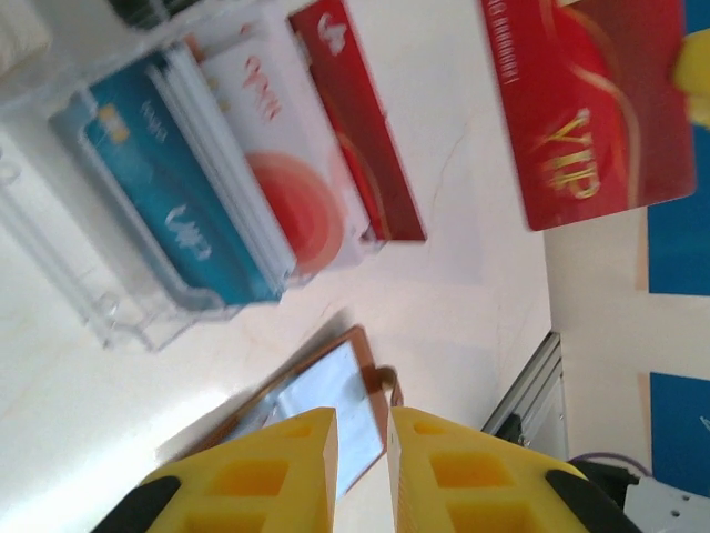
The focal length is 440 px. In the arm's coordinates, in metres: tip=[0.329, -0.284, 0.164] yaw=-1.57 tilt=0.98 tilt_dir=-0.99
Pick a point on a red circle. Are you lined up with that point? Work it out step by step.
Red circle: pixel (283, 178)
Spot straight below the gripper: (98, 355)
Gap right in the picture ≈ 0.032 m
Gap up in the picture ≈ 0.068 m
Picture right, in the arm's axes = (cos(yaw), sin(yaw)) = (cos(-1.57), sin(-1.57)) = (0.001, -1.000)
Picture up, in the arm's axes = (-sin(yaw), cos(yaw)) = (1.000, 0.001)
Move = gap right · picture right + gap up · picture up = 0.032 · (0.001, -1.000) + 0.068 · (1.000, 0.001) = (0.068, -0.032) m
Target = tip + move = (0.329, -0.284) + (0.068, -0.032) = (0.397, -0.316) m
Length of the move = √(0.068² + (-0.032)²) = 0.075 m
Lined up (within 0.02 m)? 0.075 ≥ 0.02, so no
